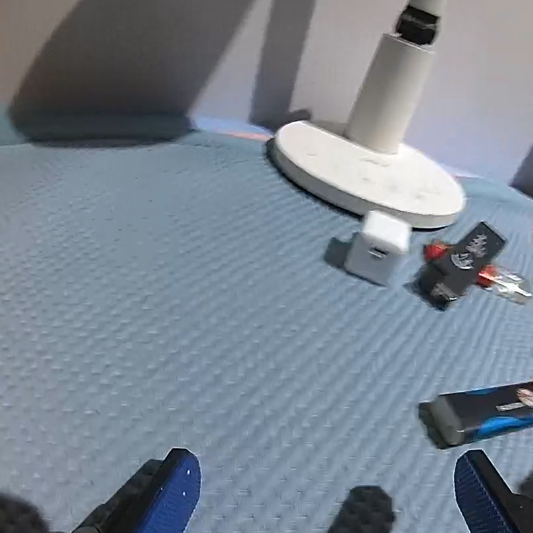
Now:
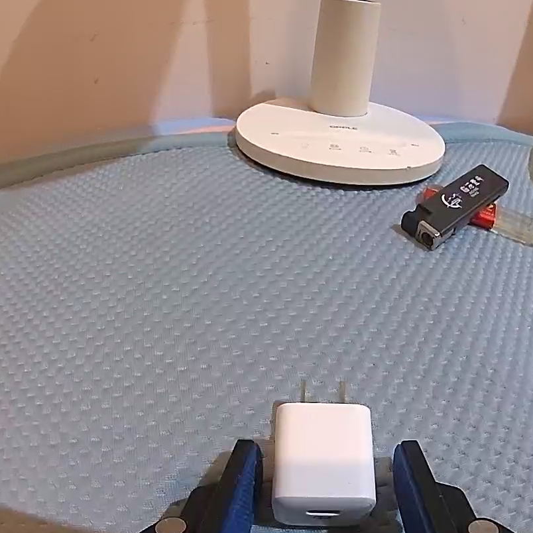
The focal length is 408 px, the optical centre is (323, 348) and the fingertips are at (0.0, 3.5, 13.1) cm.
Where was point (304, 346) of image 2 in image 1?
[323, 362]
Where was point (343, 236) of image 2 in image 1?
[364, 268]
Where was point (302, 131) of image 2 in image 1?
[337, 158]
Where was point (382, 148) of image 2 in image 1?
[408, 190]
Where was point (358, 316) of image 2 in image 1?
[373, 344]
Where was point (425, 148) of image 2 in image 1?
[447, 198]
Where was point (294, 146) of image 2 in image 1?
[328, 171]
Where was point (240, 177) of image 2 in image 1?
[273, 190]
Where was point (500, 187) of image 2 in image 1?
[499, 245]
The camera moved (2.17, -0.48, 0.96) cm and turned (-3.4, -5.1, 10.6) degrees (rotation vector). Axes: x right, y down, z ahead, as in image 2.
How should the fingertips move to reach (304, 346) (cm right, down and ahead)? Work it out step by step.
Match in image 1: (323, 362)
Lens distortion: small
Without the rotation = (323, 362) rotated by (3.4, 5.1, -10.6) degrees = (360, 334)
Disparity in x = 360 - 304 = 56 px
Pixels from centre = 360 - 323 = 37 px
Depth = (focal length * move right - pixels from centre * move ahead) / disparity = (408 * 2.17 - 37 * 0.96) / 56 = (885.36 - 35.52) / 56 = 849.84 / 56 = 15.2 cm
Right of the camera = (x - centre x) * depth / focal length = (304 - 323) * 15.2 / 408 = -0.7 cm
Down from the camera = (y - centre y) * depth / focal length = (346 - 348) * 15.2 / 408 = -0.1 cm
Offset = (right, down, depth) - fingertips = (-0.7, -0.1, 15.2) - (0.0, 3.5, 13.1) = (-0.7, -3.6, 2.1) cm
Would closing now pinch that exact spot? no
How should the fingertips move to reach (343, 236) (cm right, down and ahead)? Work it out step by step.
Match in image 1: (364, 268)
Lens distortion: small
Without the rotation = (364, 268) rotated by (3.4, 5.1, -10.6) degrees = (384, 232)
Disparity in x = 384 - 343 = 41 px
Pixels from centre = 384 - 323 = 61 px
Depth = (focal length * move right - pixels from centre * move ahead) / disparity = (408 * 2.17 - 61 * 0.96) / 41 = (885.36 - 58.56) / 41 = 826.8 / 41 = 20.2 cm
Right of the camera: about 1.0 cm
Down from the camera: about -5.7 cm
Offset = (right, down, depth) - fingertips = (1.0, -5.7, 20.2) - (0.0, 3.5, 13.1) = (1.0, -9.2, 7.1) cm
Would closing now pinch that exact spot? no
